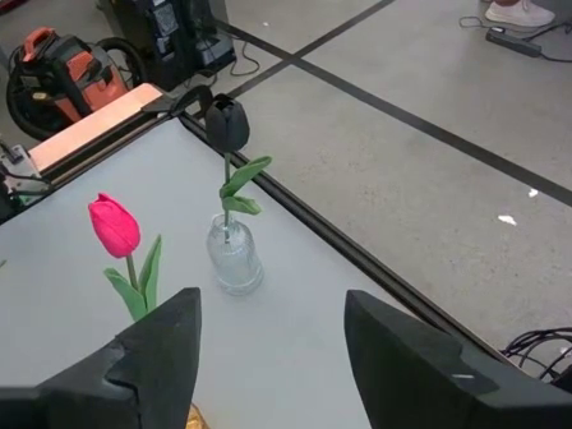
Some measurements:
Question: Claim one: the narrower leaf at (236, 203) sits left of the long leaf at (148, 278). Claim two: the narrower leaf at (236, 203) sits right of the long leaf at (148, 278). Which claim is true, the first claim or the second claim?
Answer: The second claim.

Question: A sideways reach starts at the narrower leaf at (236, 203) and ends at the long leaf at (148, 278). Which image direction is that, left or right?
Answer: Left.

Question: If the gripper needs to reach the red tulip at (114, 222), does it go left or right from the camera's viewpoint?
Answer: Left.

